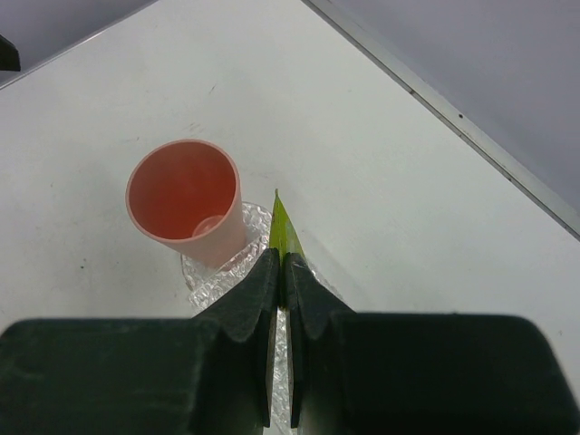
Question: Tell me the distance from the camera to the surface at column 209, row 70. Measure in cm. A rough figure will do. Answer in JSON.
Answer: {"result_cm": 48}

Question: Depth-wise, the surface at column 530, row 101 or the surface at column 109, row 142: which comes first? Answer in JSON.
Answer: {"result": "surface at column 530, row 101"}

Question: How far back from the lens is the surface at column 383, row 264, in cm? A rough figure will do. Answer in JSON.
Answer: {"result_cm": 38}

